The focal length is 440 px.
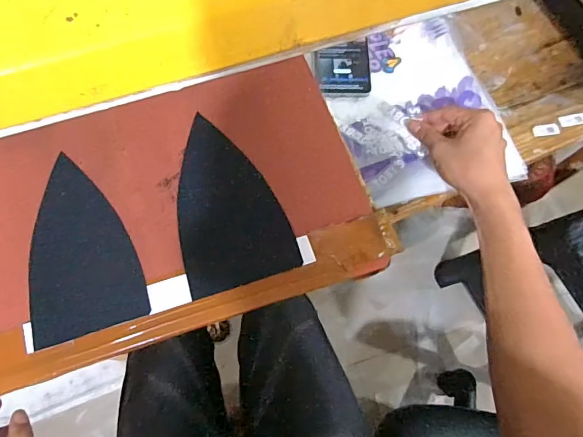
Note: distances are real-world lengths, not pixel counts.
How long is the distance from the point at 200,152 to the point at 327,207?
0.429ft

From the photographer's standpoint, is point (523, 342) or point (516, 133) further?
point (516, 133)

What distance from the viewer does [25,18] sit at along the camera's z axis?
0.457 feet

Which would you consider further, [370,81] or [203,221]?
[370,81]

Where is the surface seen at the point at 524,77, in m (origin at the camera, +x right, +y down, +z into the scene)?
(0.311, -0.193, 0.655)

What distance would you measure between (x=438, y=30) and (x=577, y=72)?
0.622ft

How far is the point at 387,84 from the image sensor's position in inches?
24.59

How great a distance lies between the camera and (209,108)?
1.391ft

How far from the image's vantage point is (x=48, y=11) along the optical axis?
0.465 feet

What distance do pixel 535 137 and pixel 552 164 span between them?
68.2 centimetres

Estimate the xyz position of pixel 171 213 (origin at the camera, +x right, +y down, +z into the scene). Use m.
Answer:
(-0.112, -0.005, 0.396)

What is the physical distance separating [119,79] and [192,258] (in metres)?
0.248

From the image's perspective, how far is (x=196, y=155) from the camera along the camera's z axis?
414 millimetres

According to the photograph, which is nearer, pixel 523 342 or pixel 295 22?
pixel 295 22

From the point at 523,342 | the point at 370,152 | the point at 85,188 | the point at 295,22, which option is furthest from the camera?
the point at 370,152

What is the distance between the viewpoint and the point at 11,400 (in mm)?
1013

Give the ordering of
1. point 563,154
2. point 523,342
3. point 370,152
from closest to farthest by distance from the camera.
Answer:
1. point 523,342
2. point 370,152
3. point 563,154

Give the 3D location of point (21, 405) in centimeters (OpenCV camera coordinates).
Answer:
(-67.8, 46.9, 101.9)

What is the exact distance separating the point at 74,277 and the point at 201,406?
1.086ft

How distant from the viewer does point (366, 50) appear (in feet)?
2.083

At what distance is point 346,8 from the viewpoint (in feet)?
0.563

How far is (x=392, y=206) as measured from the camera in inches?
22.67

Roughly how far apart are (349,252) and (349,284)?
940mm
